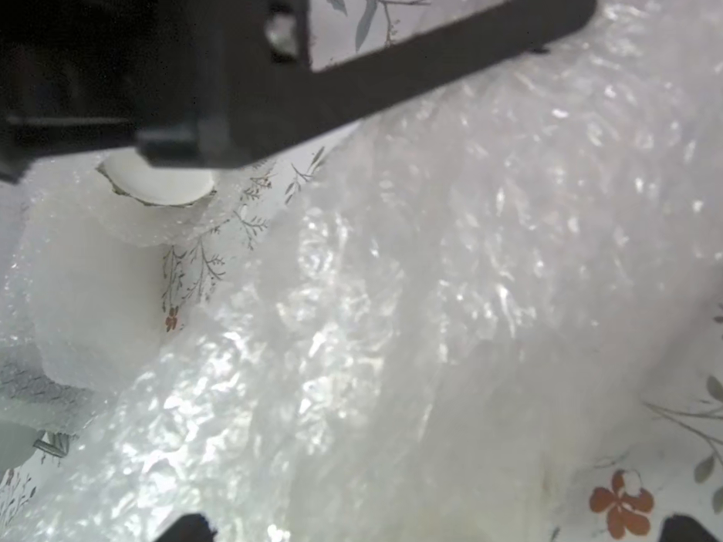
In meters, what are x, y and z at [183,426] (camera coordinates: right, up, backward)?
(-0.036, -0.030, -0.115)

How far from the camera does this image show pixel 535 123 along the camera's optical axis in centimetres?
10.2

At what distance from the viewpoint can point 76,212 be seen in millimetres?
378

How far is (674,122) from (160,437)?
0.404ft

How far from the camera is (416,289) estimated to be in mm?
103

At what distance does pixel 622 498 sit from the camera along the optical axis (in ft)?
0.451

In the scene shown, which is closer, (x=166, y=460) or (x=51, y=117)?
(x=51, y=117)

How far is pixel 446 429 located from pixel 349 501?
0.024 m

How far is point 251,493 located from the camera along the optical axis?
0.361ft

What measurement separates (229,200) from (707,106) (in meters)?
0.334

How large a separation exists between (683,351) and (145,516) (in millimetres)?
139

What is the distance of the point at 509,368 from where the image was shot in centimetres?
10.2

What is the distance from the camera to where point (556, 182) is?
0.100 metres

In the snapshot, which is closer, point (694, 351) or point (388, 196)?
point (388, 196)

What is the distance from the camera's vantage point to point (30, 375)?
35.5 cm

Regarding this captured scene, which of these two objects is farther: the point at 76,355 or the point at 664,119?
the point at 76,355

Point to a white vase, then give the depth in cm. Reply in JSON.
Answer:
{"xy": [163, 188], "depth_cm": 39.1}

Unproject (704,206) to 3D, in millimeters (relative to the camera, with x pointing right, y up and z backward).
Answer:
(73, 13, -100)
